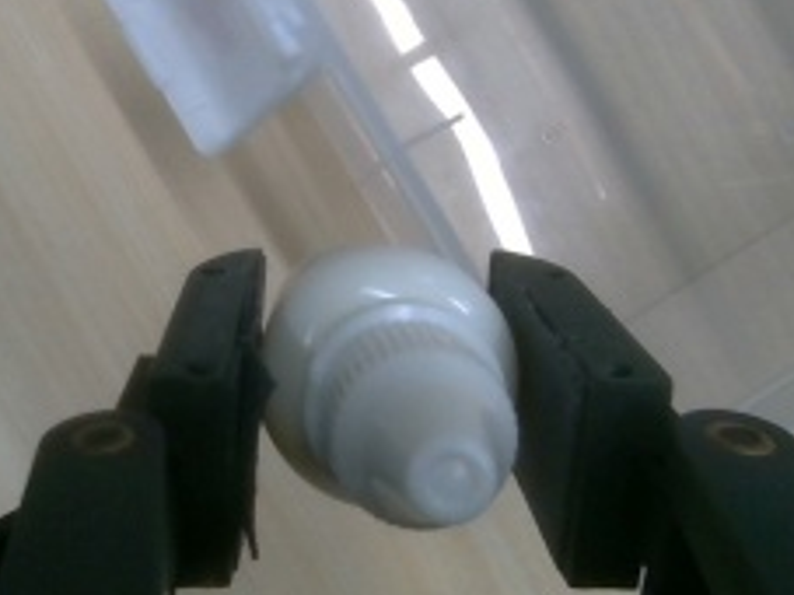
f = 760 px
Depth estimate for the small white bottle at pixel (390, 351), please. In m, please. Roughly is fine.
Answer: approx. 0.08 metres
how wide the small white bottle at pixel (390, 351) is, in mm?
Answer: approx. 26 millimetres
